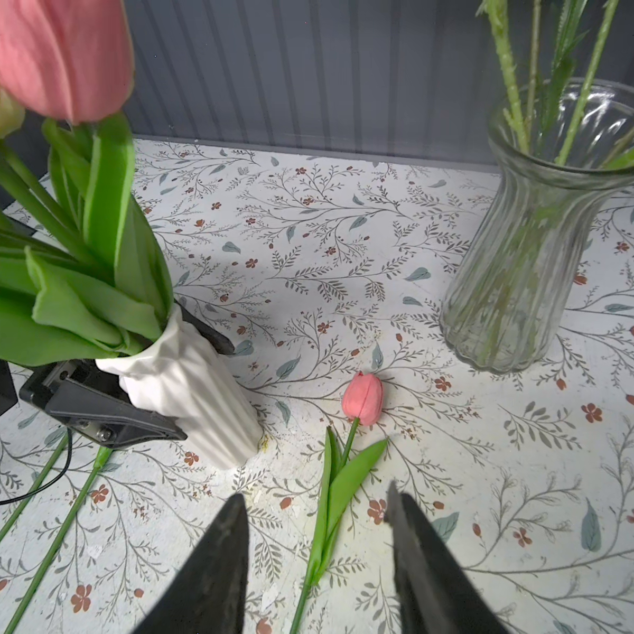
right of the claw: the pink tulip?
Yes.
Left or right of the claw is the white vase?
Left.
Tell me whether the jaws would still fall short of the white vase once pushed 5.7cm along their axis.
Yes.
